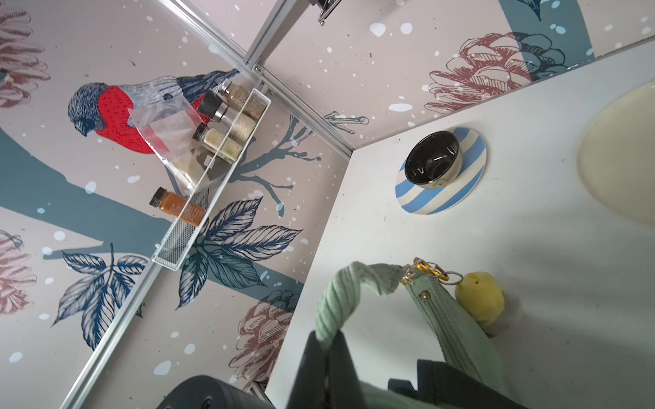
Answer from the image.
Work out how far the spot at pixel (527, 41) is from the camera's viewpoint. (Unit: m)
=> 0.468 m
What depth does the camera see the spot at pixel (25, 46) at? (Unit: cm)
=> 50.6 cm
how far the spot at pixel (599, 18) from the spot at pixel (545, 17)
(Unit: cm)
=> 7.0 cm
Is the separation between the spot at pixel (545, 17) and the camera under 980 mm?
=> Yes
